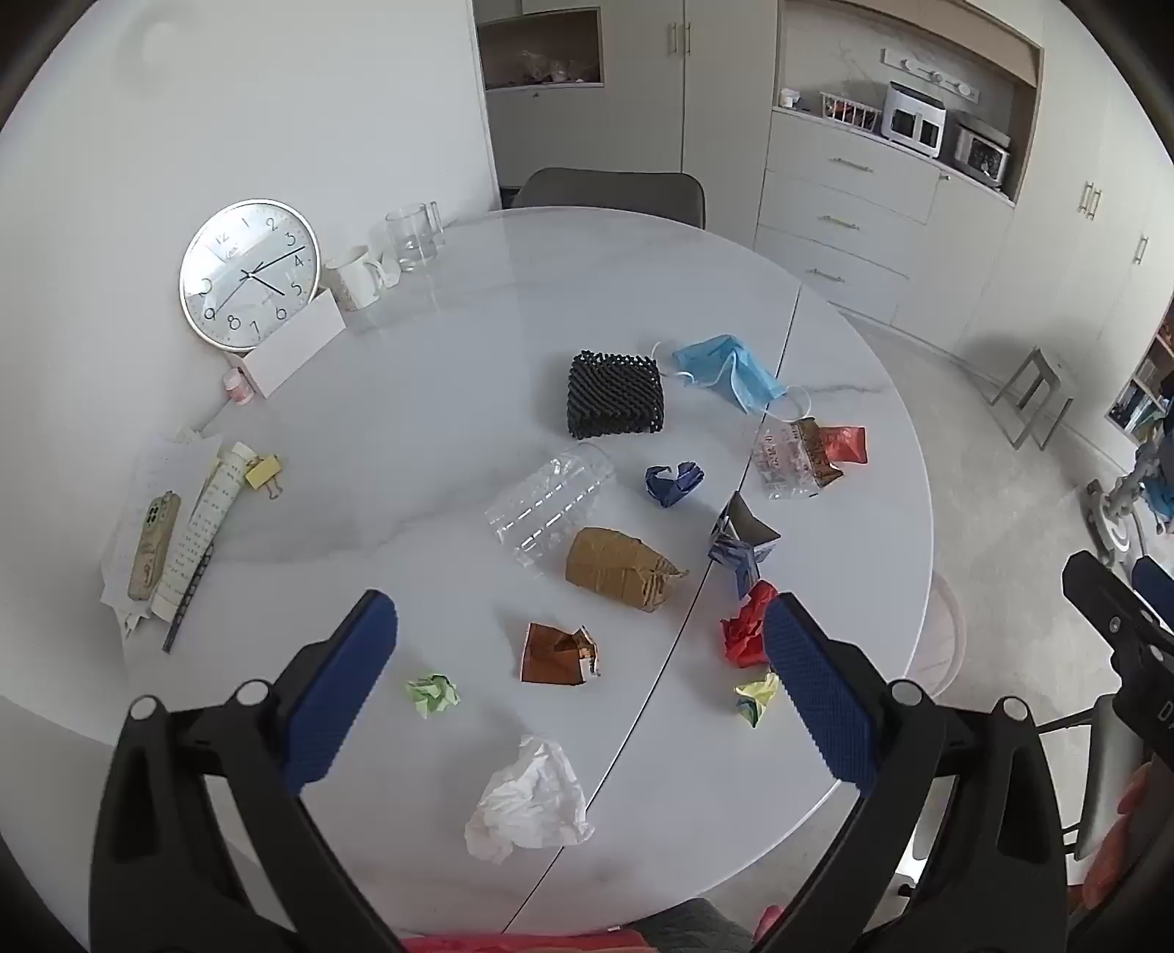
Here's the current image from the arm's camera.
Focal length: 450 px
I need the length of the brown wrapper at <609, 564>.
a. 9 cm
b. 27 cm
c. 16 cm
a
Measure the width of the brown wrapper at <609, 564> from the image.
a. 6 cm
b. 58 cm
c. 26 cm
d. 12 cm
a
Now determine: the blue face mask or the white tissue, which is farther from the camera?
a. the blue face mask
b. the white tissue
a
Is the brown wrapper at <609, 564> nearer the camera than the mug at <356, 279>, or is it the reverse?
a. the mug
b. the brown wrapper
b
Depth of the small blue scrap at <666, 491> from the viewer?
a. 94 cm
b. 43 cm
b
